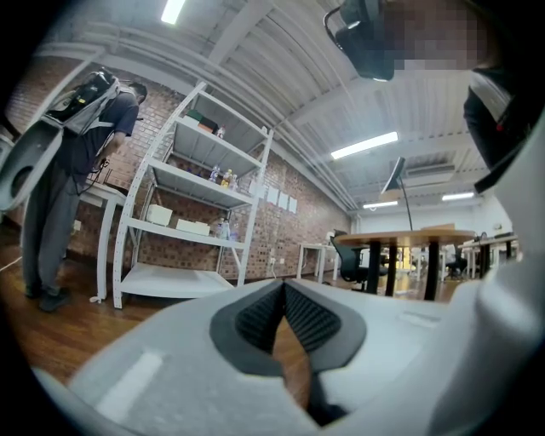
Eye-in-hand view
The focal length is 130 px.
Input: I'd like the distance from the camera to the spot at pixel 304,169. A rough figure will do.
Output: 2.5 m
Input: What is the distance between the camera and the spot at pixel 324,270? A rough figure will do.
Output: 2.7 m
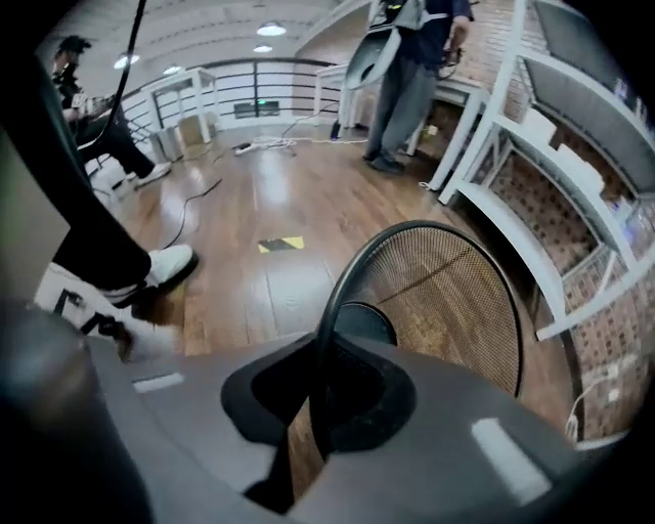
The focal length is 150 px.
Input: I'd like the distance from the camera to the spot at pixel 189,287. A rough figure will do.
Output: 0.3 m
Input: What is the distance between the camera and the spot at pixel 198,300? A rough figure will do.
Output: 0.3 m
